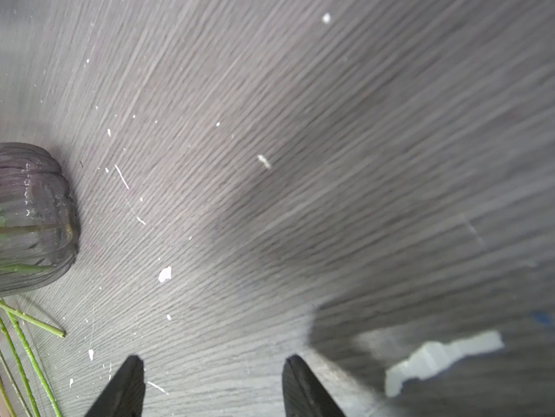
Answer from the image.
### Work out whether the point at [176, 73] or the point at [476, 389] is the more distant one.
The point at [176, 73].

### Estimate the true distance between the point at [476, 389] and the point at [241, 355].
About 7.7 centimeters.

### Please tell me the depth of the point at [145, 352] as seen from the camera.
About 16.4 centimeters.

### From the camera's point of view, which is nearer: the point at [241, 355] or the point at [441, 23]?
The point at [441, 23].

